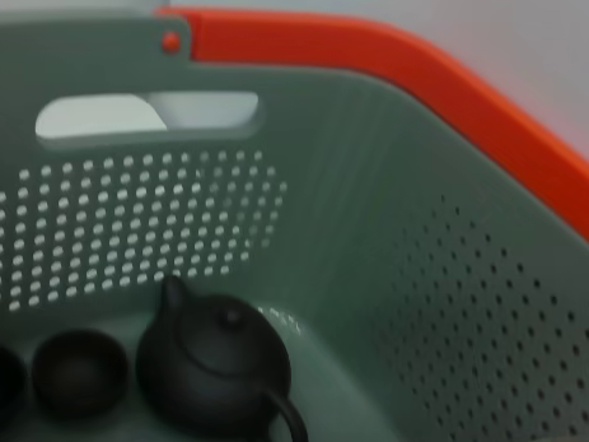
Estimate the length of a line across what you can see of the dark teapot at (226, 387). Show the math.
Actual size ≈ 6.6 cm
Edge pixels: (207, 435), (258, 312)
Size in the image = √((258 - 207)² + (435 - 312)²) = 133 px
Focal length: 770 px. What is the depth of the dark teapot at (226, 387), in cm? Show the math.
Depth = focal length × actual size / size in the image = 770 × 6.6 / 133 = 38.2 cm
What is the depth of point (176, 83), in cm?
34.6
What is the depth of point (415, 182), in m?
0.38
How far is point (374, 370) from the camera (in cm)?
43.1
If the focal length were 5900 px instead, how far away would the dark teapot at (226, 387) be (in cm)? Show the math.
Depth = focal length × actual size / size in the image = 5900 × 6.6 / 133 = 292.8 cm
